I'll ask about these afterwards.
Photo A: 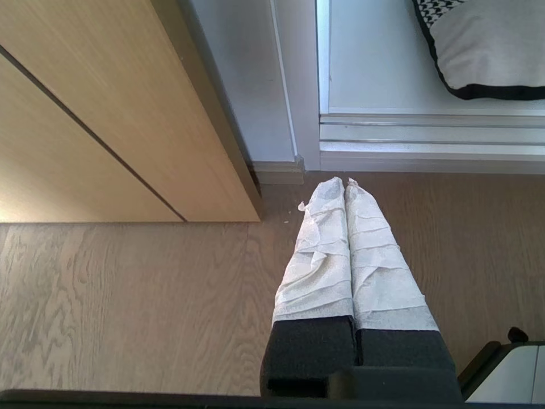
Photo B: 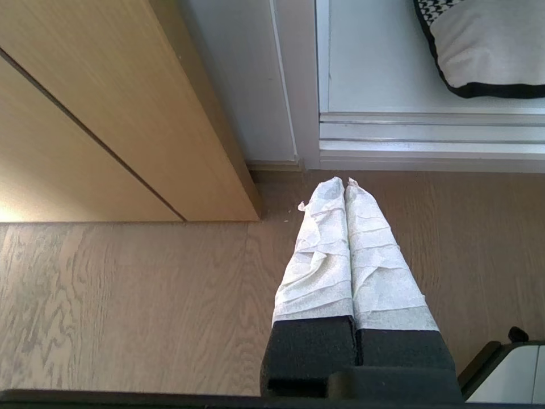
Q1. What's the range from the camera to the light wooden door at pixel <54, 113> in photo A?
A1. The camera is 0.442 m from the light wooden door at pixel <54, 113> in photo A.

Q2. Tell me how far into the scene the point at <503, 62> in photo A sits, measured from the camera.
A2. Roughly 0.628 m from the viewpoint.

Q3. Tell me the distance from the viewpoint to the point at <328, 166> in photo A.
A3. Approximately 0.789 m.

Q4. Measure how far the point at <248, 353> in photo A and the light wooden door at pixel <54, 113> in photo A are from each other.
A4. About 0.497 m apart.

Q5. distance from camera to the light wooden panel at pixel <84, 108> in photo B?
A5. 0.428 m.

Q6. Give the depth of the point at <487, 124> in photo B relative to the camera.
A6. Depth: 0.719 m.

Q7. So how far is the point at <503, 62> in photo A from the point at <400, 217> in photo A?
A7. Around 0.341 m.

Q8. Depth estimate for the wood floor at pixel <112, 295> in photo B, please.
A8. It's 0.755 m away.

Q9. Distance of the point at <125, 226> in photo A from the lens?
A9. Close to 0.802 m.

